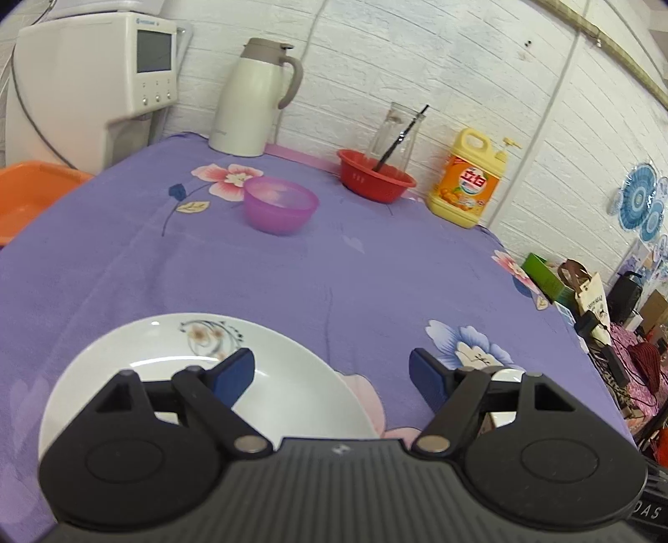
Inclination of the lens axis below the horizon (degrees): 32
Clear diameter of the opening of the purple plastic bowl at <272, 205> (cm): 9.2
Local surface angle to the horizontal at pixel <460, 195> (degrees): 90
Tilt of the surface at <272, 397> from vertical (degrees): 65
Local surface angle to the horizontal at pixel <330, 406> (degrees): 51
